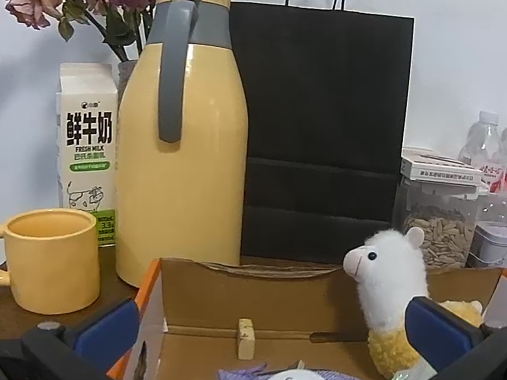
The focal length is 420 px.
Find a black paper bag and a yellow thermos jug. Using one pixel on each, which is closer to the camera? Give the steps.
Black paper bag: pixel (326, 77), depth: about 50.5 cm
Yellow thermos jug: pixel (183, 107), depth: about 36.9 cm
Comparison: 36.9 < 50.5
Closer to the camera: yellow thermos jug
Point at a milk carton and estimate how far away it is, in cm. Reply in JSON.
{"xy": [87, 97], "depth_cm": 45.8}
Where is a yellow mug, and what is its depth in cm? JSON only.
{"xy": [52, 274], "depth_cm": 33.2}
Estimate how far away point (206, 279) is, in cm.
33.3
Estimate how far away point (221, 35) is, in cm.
39.8
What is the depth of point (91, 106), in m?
0.46
